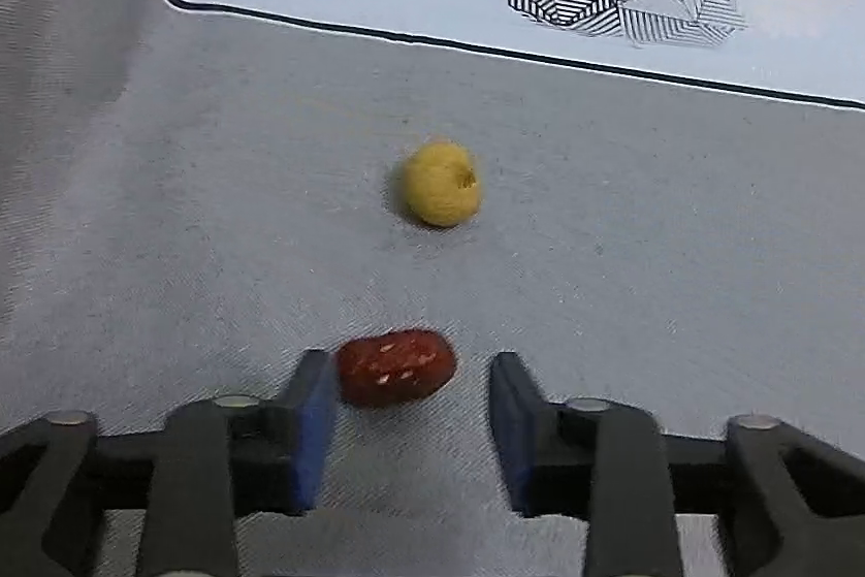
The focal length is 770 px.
i wonder if the yellow fruit is wider than 4 centimeters
[1] No [2] Yes
Answer: [1] No
Work out which of the red date and the yellow fruit is closer to the camera.
[1] the red date [2] the yellow fruit
Answer: [1] the red date
